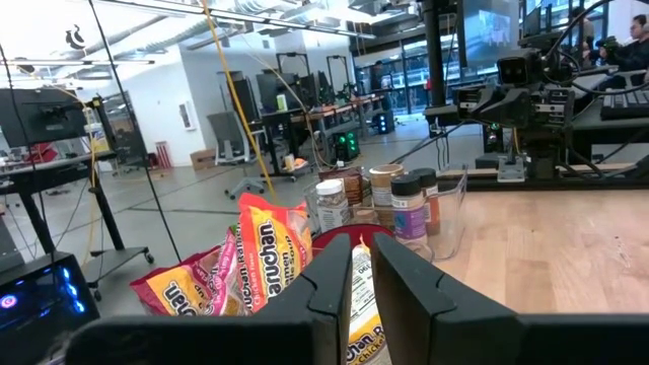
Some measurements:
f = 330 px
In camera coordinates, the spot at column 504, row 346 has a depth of 1.5 in.
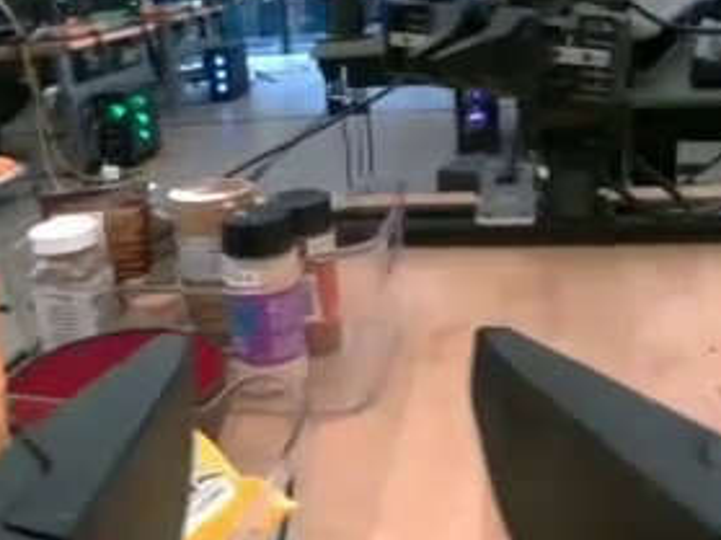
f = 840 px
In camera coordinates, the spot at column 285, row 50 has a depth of 220.3 in.
